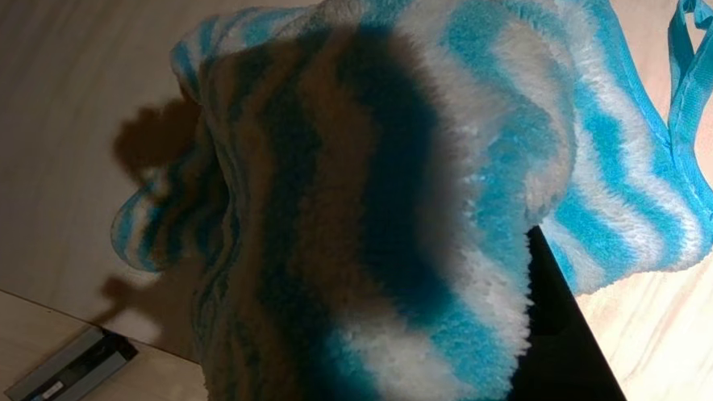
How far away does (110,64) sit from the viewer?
31.3 cm

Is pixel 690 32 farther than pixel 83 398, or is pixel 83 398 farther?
pixel 83 398

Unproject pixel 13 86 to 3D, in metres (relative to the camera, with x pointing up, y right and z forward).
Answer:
(0.064, -0.190, 0.312)

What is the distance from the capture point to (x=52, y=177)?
12.41 inches

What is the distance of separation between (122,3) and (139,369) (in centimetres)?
94.5

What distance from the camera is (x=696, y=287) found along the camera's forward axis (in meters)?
0.34

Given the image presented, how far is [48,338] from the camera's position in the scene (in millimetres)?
1084

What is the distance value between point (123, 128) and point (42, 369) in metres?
0.95

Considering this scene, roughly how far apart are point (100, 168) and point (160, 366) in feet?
2.88

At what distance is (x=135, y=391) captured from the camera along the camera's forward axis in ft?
3.59

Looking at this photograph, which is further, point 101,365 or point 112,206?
point 101,365

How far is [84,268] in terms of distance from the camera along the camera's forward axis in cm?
31.7

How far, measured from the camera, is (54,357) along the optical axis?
106.2cm

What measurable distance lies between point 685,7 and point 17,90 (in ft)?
1.35

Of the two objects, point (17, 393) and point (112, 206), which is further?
point (17, 393)

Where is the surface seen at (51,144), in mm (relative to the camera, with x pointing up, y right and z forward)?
(32, -171, 314)

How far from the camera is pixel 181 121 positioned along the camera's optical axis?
1.038ft
